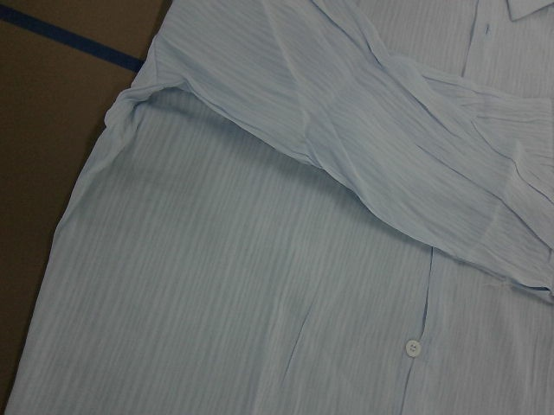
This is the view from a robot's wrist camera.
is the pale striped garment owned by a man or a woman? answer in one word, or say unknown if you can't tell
unknown
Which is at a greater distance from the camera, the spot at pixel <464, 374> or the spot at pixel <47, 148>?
The spot at pixel <464, 374>
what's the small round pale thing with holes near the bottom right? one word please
button
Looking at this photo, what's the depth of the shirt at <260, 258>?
28 centimeters
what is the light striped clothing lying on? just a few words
a brown surface
